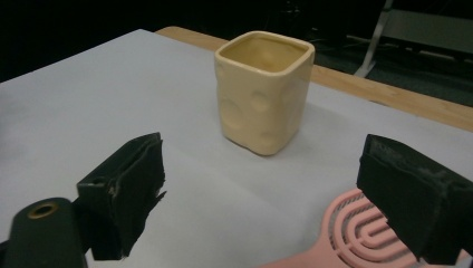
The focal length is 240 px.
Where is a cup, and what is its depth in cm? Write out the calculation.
Position in the image: (264, 59)
Edge pixels: (245, 147), (269, 33)
Span in the image = √((269 − 245)² + (147 − 33)²) = 116 px
Real span ≈ 12.9 cm
Depth = focal length × real span ÷ span in the image = 240 × 12.9 ÷ 116 = 26.7 cm
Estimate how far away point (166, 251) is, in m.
0.210
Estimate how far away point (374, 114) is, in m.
0.334
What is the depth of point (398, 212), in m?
0.075
